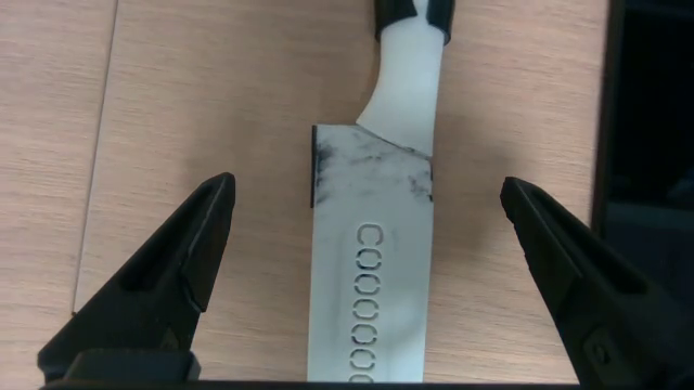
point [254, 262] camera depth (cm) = 13.5
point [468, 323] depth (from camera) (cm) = 13.5
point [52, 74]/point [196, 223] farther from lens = point [52, 74]
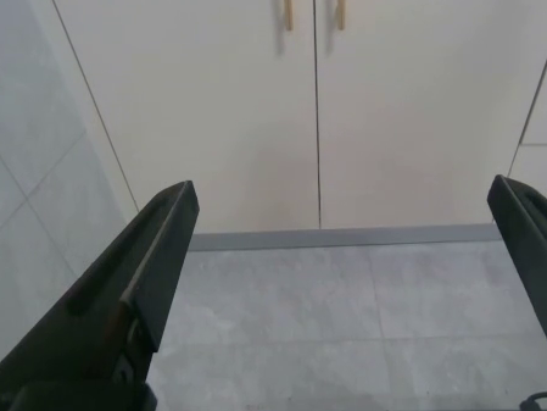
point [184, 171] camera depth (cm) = 81.4
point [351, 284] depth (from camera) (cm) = 91.9
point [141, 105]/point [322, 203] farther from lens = point [322, 203]
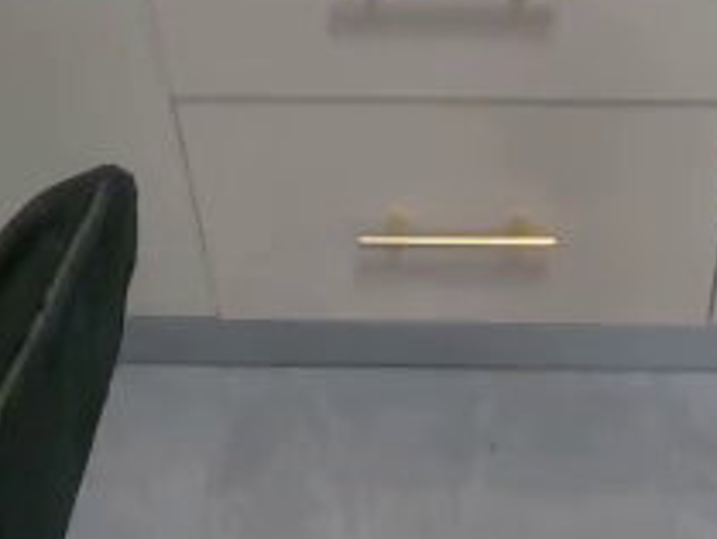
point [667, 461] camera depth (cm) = 88.6
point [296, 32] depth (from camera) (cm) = 73.4
